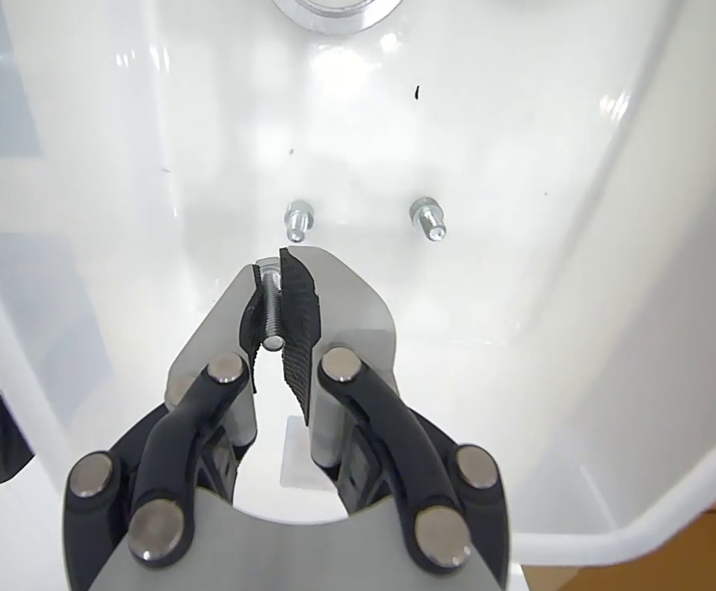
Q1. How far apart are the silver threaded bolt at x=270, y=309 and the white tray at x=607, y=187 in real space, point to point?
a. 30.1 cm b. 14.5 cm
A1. b.

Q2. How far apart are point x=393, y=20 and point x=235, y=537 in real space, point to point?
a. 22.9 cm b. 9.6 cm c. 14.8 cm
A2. c.

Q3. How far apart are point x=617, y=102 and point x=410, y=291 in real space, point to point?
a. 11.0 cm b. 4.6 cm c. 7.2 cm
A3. a.

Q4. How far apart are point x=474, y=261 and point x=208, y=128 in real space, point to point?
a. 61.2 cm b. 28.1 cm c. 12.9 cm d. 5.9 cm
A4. c.

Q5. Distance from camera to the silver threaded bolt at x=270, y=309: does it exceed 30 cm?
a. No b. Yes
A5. a.

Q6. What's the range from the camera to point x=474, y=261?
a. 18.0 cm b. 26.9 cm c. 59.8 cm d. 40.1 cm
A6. a.

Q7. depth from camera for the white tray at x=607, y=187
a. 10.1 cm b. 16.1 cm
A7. b.

